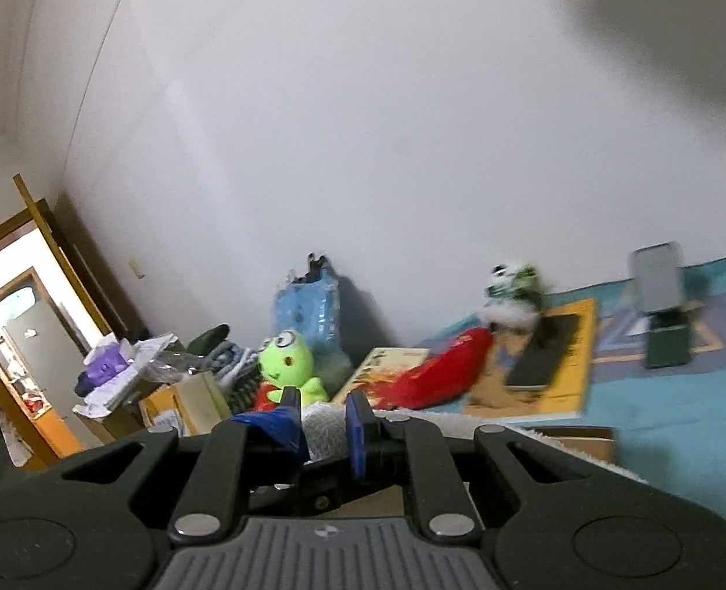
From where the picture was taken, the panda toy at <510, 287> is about 65cm away.
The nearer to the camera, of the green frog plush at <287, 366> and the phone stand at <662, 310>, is the phone stand.
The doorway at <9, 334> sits 259cm from the camera.
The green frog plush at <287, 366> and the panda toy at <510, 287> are 41cm apart.
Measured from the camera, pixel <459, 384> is 62cm away.
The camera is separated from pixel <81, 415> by 106cm.
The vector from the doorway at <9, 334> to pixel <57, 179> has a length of 192cm.
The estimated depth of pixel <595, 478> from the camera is 7cm.
